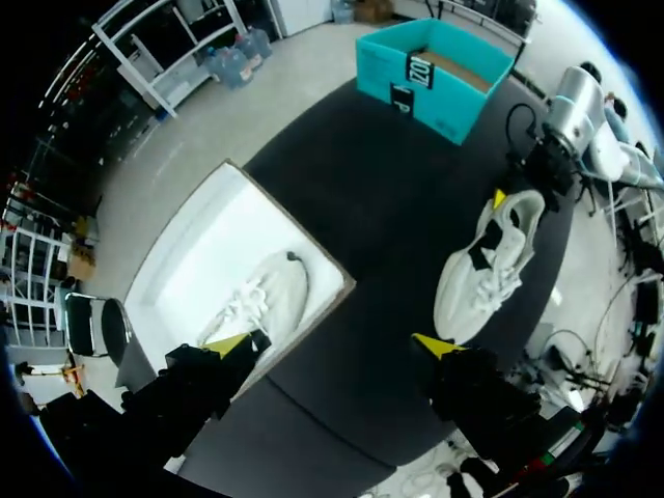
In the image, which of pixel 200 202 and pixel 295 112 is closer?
pixel 200 202

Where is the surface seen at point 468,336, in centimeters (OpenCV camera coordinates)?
(20.5, 12.4, 27.2)

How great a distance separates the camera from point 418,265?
0.346 m

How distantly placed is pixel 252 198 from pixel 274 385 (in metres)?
0.354

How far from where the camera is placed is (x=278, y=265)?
30.6 cm

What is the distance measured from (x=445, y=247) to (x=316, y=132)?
34.6 centimetres

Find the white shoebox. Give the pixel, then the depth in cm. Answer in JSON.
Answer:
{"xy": [206, 249], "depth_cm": 38.8}

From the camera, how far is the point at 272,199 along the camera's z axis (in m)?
0.288

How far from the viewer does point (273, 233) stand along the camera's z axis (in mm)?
380

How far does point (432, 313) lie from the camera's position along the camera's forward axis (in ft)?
1.082

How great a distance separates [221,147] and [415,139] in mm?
1573

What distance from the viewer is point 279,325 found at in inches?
11.94

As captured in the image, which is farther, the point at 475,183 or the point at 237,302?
the point at 475,183

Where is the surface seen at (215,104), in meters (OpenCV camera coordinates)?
(-1.174, -1.497, 1.549)

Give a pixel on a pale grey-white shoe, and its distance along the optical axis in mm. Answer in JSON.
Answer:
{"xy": [488, 266], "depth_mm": 264}

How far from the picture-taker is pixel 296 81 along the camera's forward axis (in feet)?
4.779

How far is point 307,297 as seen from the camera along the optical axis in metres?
0.351

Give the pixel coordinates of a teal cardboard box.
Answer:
(432, 72)

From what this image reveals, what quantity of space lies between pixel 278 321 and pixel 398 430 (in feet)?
0.991
